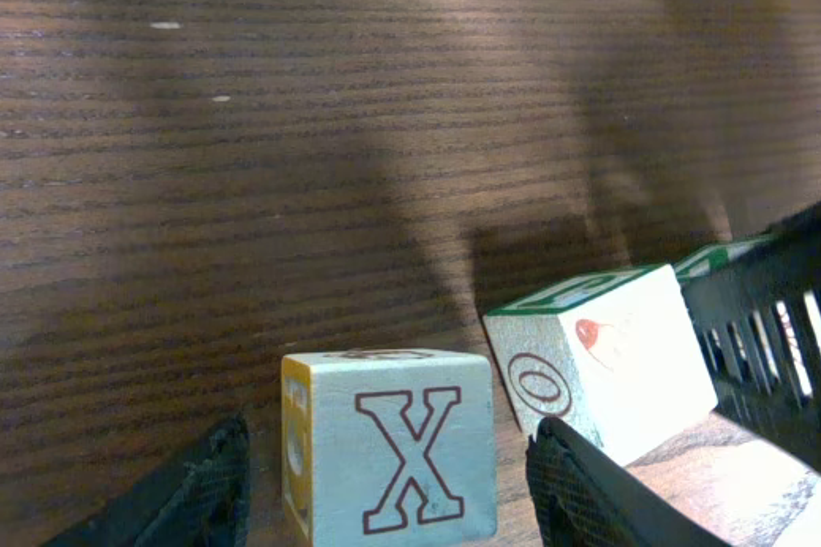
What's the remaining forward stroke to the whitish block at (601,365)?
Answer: 6 mm.
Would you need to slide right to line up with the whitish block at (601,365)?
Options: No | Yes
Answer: Yes
